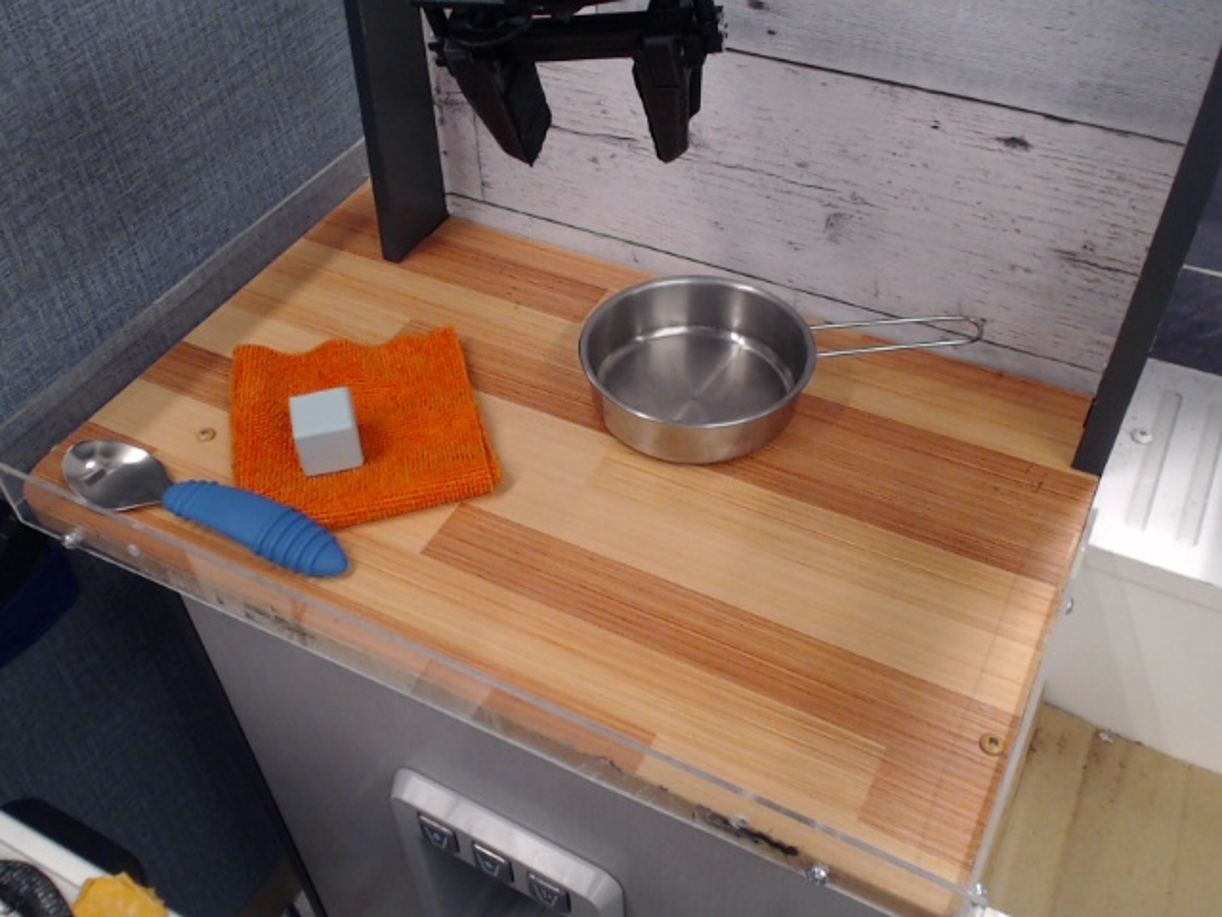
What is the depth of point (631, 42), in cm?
37.3
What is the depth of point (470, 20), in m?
0.385
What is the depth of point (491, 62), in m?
0.387
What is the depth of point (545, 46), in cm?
38.3
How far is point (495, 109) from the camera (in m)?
0.401
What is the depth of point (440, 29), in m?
0.391
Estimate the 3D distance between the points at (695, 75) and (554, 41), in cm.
5.0
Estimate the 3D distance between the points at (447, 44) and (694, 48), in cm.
8.3
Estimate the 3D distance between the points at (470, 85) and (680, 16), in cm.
7.6
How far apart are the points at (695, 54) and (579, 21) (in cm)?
4.1
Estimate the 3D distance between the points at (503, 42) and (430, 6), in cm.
2.6
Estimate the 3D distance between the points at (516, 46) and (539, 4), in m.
0.027
